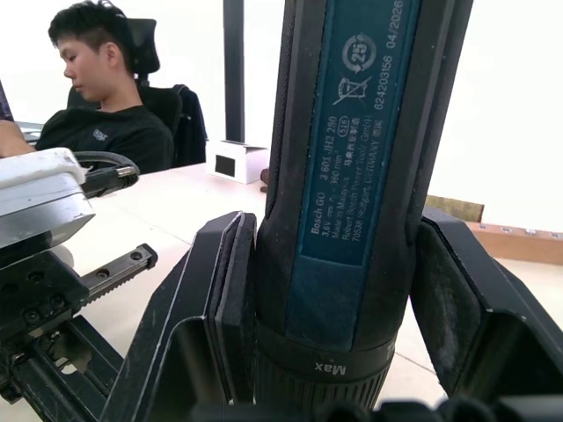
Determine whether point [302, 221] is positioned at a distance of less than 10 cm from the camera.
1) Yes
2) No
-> 1
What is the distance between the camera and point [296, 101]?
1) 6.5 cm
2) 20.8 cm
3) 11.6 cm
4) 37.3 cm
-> 1
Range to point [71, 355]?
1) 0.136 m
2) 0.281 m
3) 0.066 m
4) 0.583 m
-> 1
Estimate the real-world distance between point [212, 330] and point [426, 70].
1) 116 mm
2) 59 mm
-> 2
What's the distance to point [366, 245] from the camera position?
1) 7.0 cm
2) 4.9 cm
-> 1
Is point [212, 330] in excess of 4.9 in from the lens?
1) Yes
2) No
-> 2
